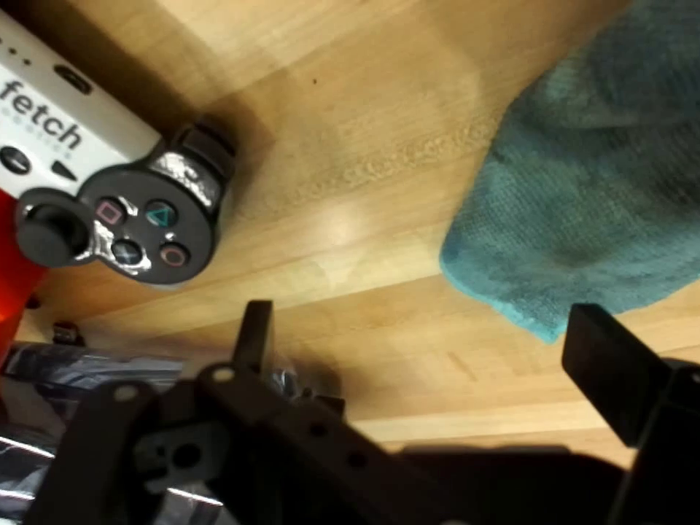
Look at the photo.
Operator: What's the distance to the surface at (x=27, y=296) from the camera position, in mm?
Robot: 187mm.
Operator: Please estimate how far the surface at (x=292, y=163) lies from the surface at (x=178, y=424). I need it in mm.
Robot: 119mm.
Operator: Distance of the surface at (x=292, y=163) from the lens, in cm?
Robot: 20cm.
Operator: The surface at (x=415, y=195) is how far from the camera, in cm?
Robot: 20cm.
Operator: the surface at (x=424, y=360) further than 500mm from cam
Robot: No.
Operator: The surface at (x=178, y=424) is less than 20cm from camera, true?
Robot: Yes.
